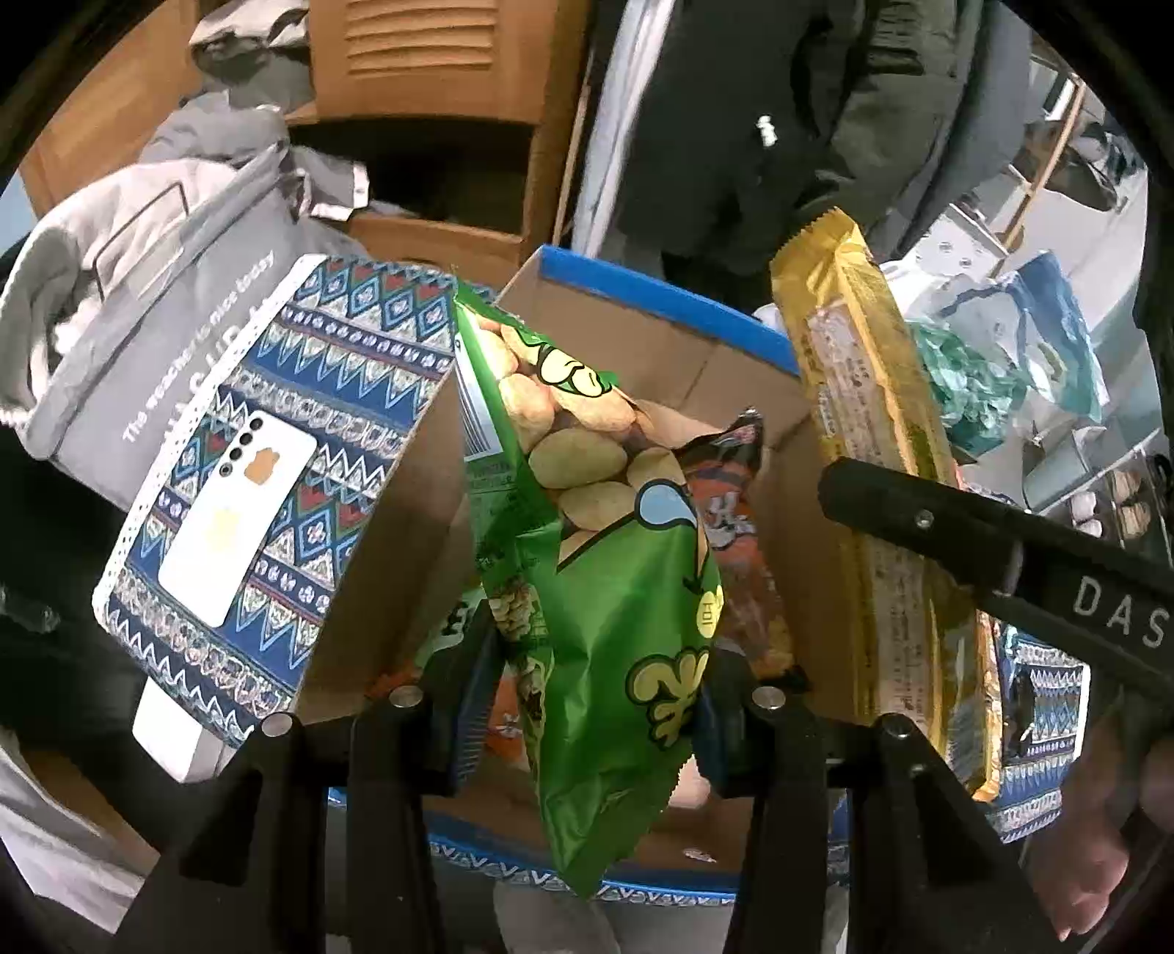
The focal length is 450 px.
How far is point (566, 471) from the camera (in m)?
0.085
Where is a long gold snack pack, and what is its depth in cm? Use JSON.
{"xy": [923, 660], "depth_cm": 9.0}
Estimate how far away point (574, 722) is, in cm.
7.6
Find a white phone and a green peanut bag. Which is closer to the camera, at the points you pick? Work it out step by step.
White phone: at (213, 548), depth ≈ 23.8 cm
Green peanut bag: at (596, 568), depth ≈ 8.4 cm
Compare the depths: 8.4 < 23.8
Answer: green peanut bag
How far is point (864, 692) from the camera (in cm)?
10.5
